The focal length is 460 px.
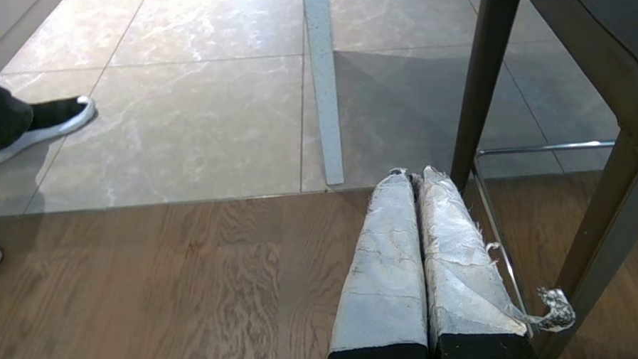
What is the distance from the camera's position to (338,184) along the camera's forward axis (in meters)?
1.091

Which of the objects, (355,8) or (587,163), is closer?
(587,163)

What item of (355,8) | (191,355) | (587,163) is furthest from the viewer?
(355,8)

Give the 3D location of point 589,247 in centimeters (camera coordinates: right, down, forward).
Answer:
(25.2, 6.3, 39.7)

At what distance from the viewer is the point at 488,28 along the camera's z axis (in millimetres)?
663

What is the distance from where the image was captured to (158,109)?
136.4cm

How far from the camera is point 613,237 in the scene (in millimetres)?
368

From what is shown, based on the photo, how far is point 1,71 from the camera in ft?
5.088

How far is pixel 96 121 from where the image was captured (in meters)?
1.340

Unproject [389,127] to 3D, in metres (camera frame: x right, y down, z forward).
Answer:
(0.189, -0.137, 1.215)

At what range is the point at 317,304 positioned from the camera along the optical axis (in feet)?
2.831

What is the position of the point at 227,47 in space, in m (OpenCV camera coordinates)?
(-0.294, -0.431, 1.592)

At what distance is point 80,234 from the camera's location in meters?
1.046

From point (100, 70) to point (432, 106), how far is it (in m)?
1.033

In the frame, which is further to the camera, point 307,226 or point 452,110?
point 452,110

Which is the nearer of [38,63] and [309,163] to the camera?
[309,163]

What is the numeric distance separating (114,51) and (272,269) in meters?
1.080

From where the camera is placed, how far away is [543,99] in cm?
123.9

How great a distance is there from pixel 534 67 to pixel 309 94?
2.257 ft

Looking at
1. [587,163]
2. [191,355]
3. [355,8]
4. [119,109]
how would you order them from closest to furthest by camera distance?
[191,355]
[587,163]
[119,109]
[355,8]

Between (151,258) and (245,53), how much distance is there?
32.31 inches

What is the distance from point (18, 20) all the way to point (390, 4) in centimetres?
124.7

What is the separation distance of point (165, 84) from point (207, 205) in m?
0.551
